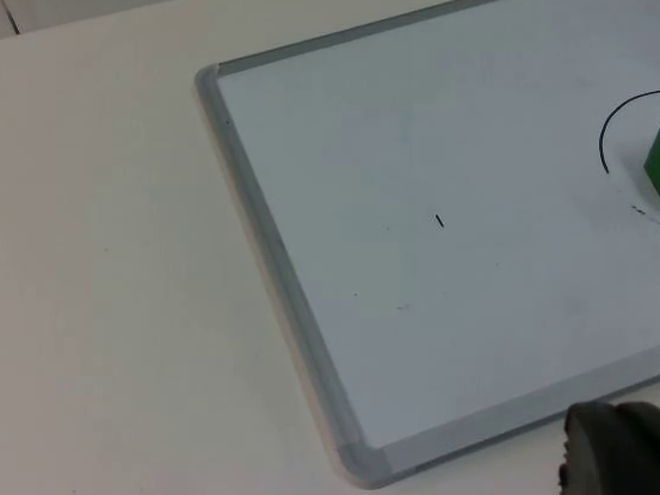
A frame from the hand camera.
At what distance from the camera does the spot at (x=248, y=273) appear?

Roughly 19.4 in

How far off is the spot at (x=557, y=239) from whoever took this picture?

Roughly 19.4 in

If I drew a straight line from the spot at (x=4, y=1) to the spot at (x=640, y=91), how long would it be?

Roughly 21.8 in

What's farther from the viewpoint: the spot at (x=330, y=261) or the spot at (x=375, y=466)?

The spot at (x=330, y=261)

